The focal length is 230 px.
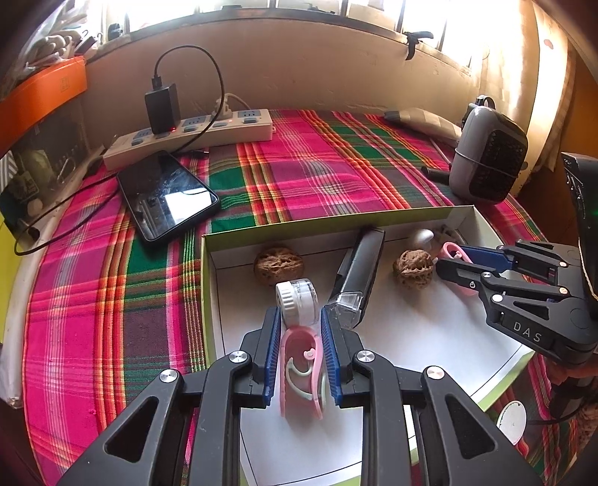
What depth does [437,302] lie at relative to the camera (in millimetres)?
151

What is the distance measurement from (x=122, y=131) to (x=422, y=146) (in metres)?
0.581

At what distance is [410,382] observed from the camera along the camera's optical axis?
64mm

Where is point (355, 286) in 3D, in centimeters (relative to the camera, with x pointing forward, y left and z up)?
(12.5, -3.2, -1.8)

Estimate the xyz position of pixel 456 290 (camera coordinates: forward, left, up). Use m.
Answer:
(0.158, -0.132, -0.031)

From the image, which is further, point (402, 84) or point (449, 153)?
point (402, 84)

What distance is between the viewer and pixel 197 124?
263 mm

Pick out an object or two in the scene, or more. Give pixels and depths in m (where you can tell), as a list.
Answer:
- white power strip (190, 136): 0.248 m
- small white jar (296, 303): 0.117 m
- white disc (512, 416)
- black phone (166, 194): 0.190 m
- pink clip (301, 369): 0.108 m

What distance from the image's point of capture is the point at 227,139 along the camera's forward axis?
267mm

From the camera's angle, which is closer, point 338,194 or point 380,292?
point 380,292

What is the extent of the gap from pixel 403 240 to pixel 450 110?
600 millimetres

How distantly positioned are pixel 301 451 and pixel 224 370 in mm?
73

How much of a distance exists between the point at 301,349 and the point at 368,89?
53.1 cm

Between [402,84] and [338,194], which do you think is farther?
[402,84]

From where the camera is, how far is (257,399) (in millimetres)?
63

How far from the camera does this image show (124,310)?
127 millimetres

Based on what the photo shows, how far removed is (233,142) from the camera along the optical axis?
27.2 centimetres

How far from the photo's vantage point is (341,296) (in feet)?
0.399
